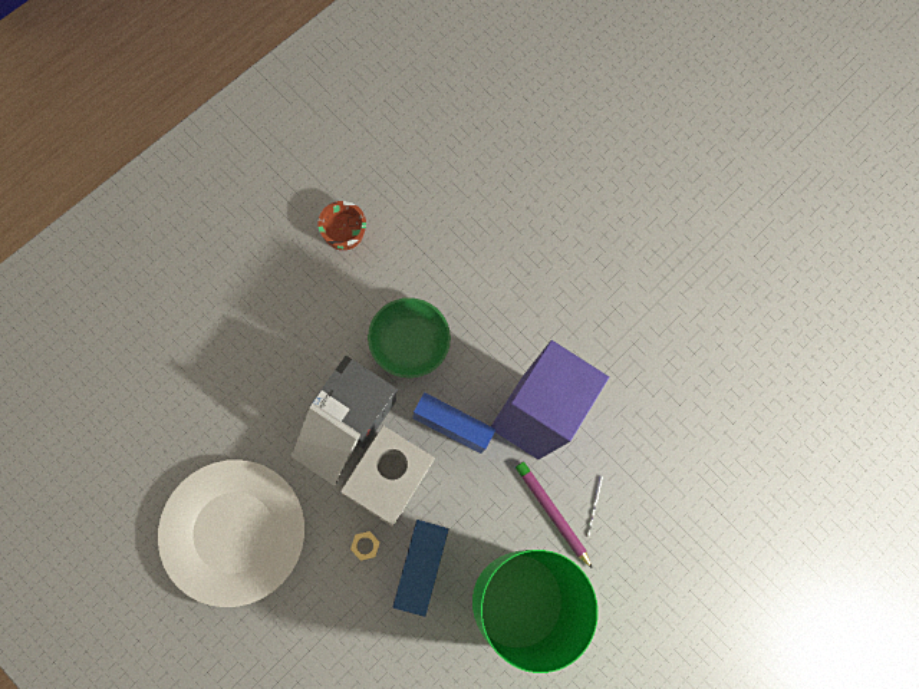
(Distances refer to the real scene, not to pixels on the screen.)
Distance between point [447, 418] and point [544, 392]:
14.1 centimetres
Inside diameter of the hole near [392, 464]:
2.9 centimetres
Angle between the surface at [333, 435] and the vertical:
29 degrees
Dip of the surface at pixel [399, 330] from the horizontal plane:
1 degree
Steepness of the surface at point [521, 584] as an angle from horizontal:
0 degrees
